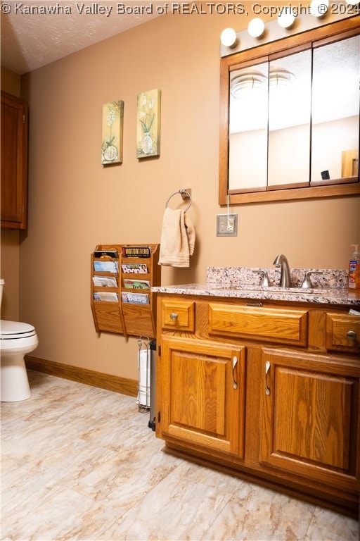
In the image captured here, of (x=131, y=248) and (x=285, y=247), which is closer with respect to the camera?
(x=285, y=247)

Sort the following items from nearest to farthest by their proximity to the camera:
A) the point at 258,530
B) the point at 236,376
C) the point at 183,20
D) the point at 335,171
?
the point at 258,530
the point at 236,376
the point at 335,171
the point at 183,20

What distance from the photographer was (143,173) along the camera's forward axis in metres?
2.58

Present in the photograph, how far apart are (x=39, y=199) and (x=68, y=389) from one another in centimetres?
163

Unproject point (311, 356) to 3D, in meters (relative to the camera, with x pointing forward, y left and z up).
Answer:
(1.44, -0.52, -0.34)

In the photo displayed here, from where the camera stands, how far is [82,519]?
138 centimetres

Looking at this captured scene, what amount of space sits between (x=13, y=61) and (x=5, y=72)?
0.17m

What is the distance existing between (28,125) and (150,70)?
136 cm

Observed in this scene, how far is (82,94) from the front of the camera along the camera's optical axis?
114 inches

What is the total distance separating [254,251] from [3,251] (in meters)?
2.28

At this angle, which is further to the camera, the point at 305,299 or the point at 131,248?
the point at 131,248

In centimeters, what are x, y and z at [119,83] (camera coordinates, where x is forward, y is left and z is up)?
(268, 44, 137)

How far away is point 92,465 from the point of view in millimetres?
1756

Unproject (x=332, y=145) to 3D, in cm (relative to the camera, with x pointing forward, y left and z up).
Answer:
(189, -79, 64)

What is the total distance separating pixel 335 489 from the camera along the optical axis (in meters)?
1.40

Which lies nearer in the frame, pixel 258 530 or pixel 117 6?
pixel 258 530

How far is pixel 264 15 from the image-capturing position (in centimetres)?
207

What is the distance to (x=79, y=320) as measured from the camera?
9.68 feet

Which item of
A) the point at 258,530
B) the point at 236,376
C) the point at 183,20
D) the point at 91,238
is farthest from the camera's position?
the point at 91,238

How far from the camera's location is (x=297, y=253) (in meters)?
2.00

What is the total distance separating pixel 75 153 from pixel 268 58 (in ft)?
5.33

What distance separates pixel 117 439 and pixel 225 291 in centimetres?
106

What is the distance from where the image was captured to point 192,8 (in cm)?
234
